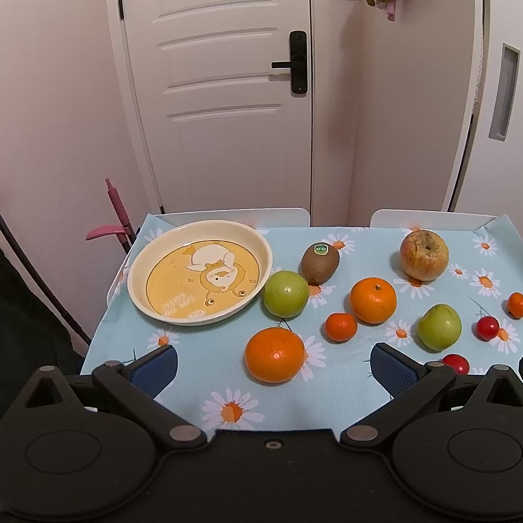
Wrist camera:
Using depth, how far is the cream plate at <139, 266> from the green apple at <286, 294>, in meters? I'd say 0.22 meters.
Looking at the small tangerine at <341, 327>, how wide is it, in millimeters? Probably around 38 millimeters.
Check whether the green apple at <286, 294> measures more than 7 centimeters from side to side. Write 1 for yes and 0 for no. 0
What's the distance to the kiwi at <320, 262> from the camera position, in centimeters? 39 centimeters, roughly.
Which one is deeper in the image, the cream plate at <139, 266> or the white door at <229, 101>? The white door sits farther back.
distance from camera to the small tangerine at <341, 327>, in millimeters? It's 318 millimeters away.
